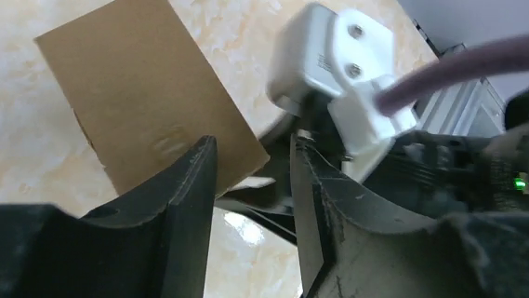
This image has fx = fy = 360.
> Is the cardboard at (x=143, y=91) sitting left or right of the fingertips?
left
> How much reach is still needed along the approach axis to get level with the cardboard? [centimetres]
2.4
